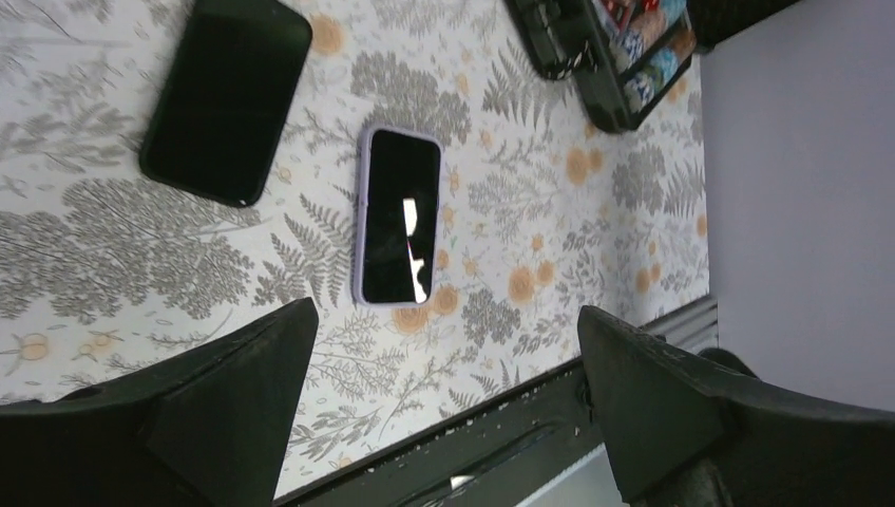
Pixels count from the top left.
- How far away along the pointing direction is the phone case at [374, 127] from the gripper fingertips?
[1] 24 centimeters
[2] 8 centimeters
[3] 14 centimeters
[4] 42 centimeters
- 1
- Looking at the gripper, is the phone case at [374, 127] off to its left or its right?
[1] left
[2] right
- 1
